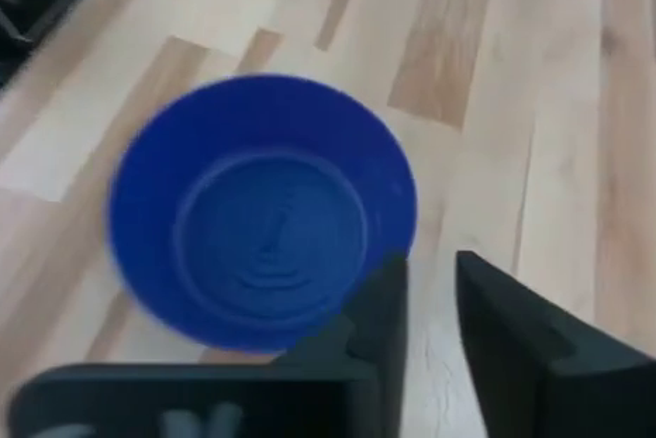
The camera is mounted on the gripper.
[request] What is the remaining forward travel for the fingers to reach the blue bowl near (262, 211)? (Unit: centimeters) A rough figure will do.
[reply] 11 cm.
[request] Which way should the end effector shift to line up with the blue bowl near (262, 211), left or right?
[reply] Left.
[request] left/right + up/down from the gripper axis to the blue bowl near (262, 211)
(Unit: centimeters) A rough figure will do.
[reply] Left: 7 cm; down: 3 cm.
